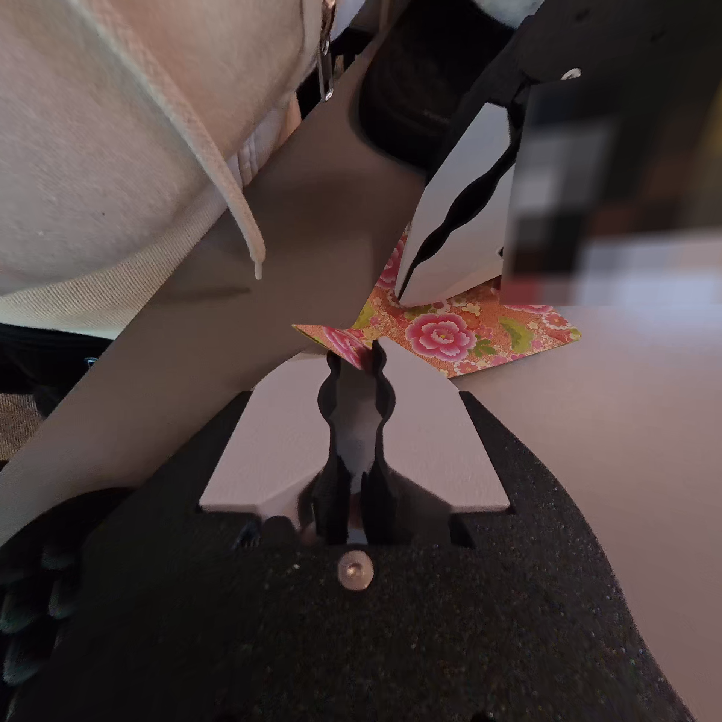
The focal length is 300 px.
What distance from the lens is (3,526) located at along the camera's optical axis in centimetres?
13.6

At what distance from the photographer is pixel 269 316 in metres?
0.167

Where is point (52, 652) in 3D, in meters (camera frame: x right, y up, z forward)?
(-0.111, -0.105, 0.109)

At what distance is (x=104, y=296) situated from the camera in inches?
6.60

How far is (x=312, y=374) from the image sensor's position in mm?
102

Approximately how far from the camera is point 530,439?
0.155m

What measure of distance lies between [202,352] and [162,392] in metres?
0.027

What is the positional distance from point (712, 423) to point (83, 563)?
298mm

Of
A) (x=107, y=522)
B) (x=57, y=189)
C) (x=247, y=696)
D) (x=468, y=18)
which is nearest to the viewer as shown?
(x=247, y=696)

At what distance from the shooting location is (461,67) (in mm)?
192

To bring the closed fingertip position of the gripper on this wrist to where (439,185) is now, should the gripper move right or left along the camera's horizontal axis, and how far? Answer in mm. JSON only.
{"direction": "right", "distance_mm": 39}

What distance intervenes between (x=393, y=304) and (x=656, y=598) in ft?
0.606

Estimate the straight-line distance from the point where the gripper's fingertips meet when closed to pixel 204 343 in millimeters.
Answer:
84

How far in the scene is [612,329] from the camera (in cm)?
17.2

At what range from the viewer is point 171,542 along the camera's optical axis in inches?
2.23

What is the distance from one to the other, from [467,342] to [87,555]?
19.1cm

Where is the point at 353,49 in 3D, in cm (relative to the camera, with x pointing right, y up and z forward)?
(-0.6, 25.6, 24.9)

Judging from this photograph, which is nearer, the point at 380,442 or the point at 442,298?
the point at 380,442

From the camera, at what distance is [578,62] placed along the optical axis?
0.356 ft

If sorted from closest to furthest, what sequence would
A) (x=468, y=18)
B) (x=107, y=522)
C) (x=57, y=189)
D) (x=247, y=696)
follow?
(x=247, y=696) < (x=57, y=189) < (x=107, y=522) < (x=468, y=18)

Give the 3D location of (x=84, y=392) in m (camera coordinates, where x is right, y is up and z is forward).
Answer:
(-0.139, -0.016, 0.153)

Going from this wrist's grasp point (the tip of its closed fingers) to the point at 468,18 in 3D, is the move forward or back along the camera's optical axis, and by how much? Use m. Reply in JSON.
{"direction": "forward", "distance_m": 0.057}

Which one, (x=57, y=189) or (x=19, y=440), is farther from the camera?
(x=19, y=440)

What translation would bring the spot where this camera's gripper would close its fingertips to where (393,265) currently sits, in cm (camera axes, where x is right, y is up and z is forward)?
(2.1, 4.8, 3.3)

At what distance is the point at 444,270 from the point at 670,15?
0.319 ft

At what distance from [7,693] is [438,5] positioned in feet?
1.344

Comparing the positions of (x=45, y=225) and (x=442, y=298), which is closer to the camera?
(x=45, y=225)
